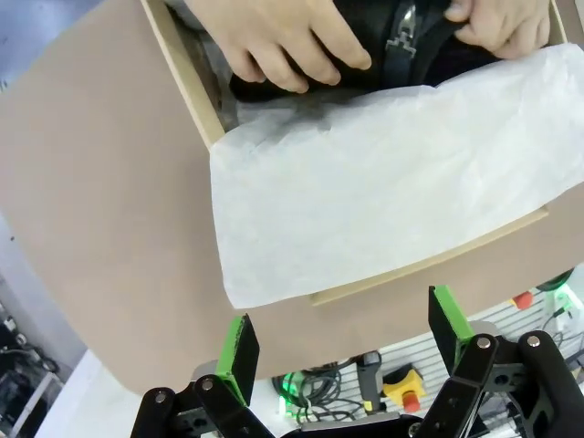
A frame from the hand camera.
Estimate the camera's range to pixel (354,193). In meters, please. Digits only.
0.241

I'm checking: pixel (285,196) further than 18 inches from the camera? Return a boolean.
False

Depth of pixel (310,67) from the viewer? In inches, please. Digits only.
8.1

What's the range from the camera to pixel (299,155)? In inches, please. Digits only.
9.2

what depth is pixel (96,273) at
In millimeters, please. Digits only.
435

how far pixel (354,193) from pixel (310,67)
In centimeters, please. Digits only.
9.7

